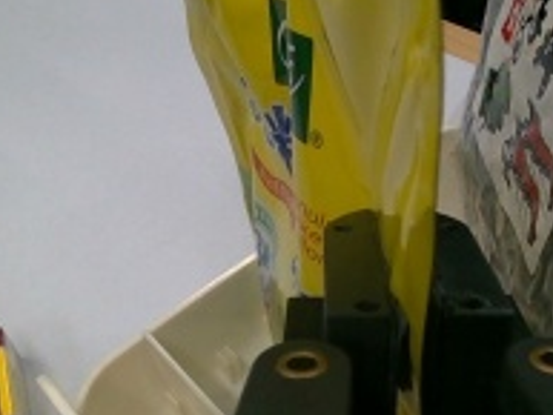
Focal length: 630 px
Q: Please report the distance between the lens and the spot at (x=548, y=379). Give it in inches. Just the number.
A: 2.5
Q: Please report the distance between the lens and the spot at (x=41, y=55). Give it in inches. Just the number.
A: 19.1
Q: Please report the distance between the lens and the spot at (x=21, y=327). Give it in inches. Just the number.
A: 11.8
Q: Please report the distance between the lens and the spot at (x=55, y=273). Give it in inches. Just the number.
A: 12.7
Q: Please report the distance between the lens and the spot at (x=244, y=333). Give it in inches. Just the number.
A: 10.1
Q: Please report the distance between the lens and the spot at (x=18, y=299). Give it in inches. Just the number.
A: 12.3
